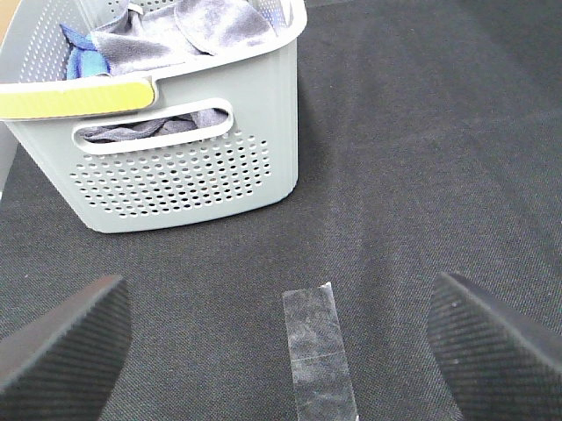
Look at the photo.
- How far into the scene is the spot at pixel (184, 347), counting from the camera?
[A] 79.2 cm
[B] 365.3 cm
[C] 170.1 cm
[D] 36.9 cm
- [D]
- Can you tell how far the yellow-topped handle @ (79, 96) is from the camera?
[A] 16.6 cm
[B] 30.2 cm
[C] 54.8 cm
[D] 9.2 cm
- [B]
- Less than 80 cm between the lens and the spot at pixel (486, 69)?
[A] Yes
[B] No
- [A]
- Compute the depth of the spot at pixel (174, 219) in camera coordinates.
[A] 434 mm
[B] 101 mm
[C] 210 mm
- [A]
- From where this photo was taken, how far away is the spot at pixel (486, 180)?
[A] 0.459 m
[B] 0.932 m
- [A]
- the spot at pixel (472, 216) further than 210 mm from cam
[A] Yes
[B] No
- [A]
